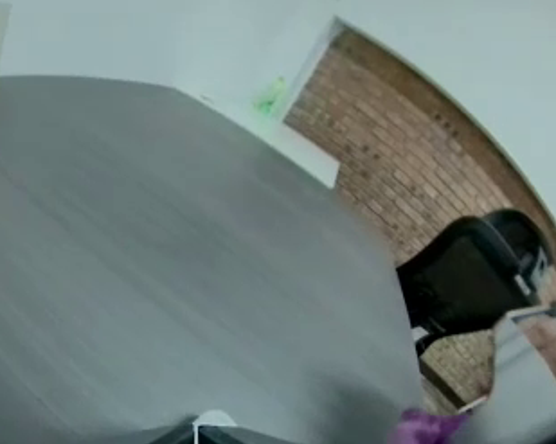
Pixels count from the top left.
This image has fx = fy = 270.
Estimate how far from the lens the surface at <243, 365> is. 16 centimetres
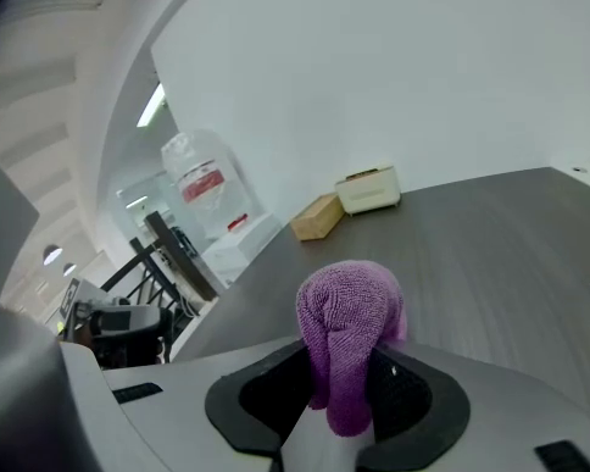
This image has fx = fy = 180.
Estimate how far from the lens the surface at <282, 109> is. 66 centimetres
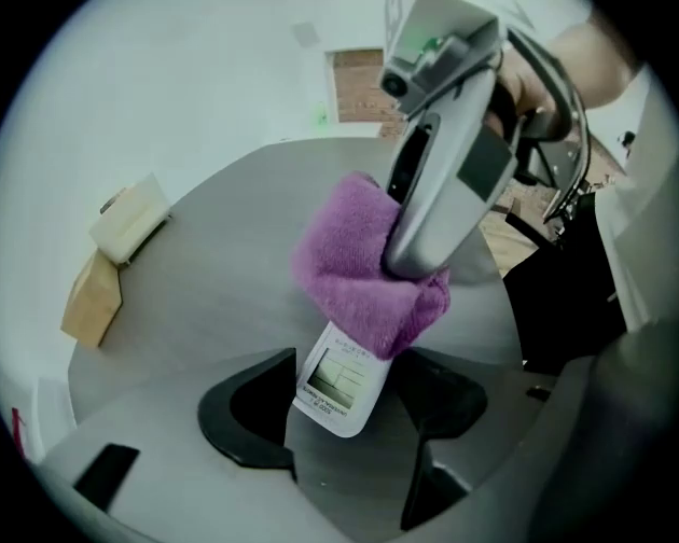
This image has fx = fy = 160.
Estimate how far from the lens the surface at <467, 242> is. 17 centimetres
